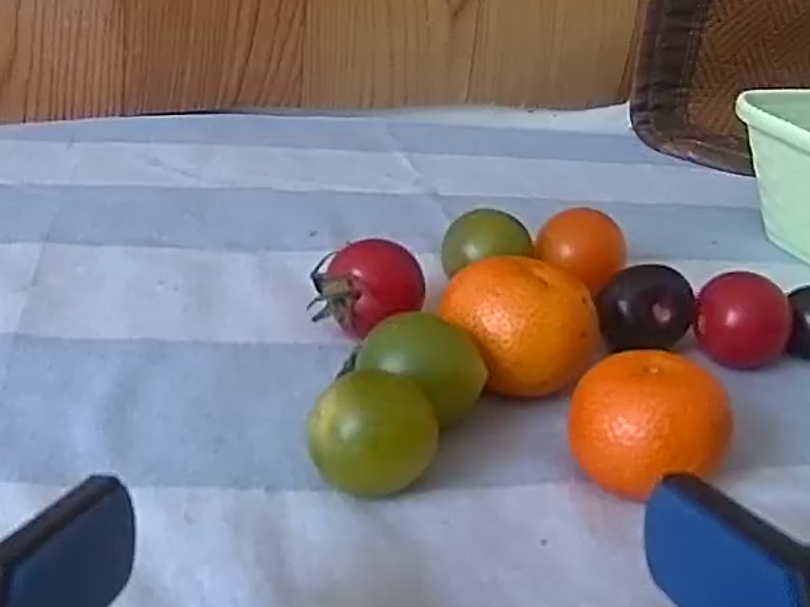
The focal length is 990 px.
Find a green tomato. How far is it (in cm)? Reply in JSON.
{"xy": [375, 423], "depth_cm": 20.7}
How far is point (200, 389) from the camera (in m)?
0.245
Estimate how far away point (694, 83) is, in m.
0.533
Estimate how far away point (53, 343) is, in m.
0.255
